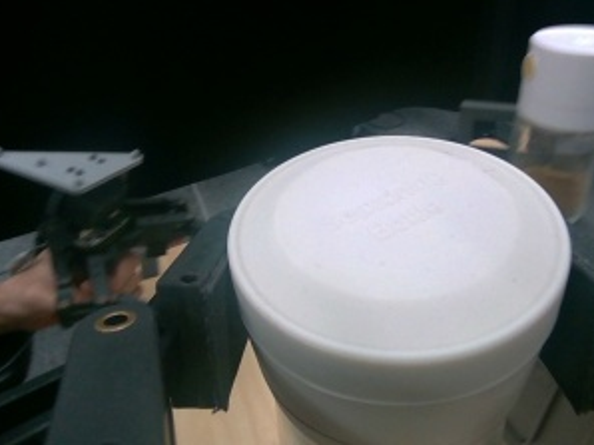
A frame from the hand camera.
### Width of the cap seen at (399, 230) please.
2.3 inches.

### How far does the cap seen at (399, 230) lie from the point of view of this shot?
3.2 inches.

